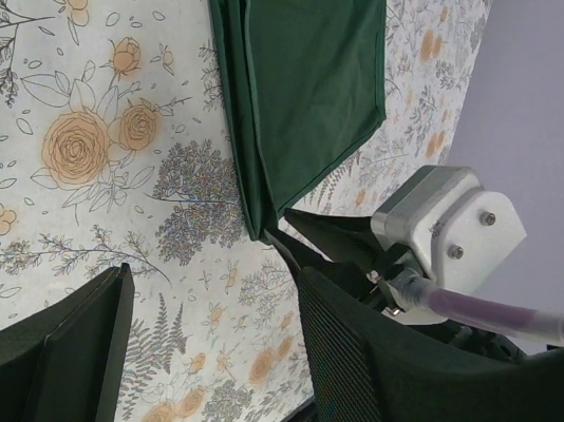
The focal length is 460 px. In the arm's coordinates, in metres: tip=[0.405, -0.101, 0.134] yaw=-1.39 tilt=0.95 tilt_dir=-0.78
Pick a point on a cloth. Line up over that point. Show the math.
Cloth: pixel (299, 4)
Where the gripper would land: (29, 191)
Offset right in the image ≈ 0.217 m
Offset up in the image ≈ 0.090 m
Image right, in the arm's axes = (cos(yaw), sin(yaw)) = (cos(-1.39), sin(-1.39)) = (0.180, -0.984)
Image up, in the arm's axes = (-sin(yaw), cos(yaw)) = (0.984, 0.180)
Move = offset right * image right + offset up * image up = 0.217 * (0.180, -0.984) + 0.090 * (0.984, 0.180) = (0.128, -0.197) m
New position = tip + move = (0.405, -0.101) + (0.128, -0.197) = (0.533, -0.298) m
Length of the move = sqrt(0.128^2 + (-0.197)^2) = 0.235 m
Lined up before the move (within 0.02 m)? 0.235 >= 0.02, so no
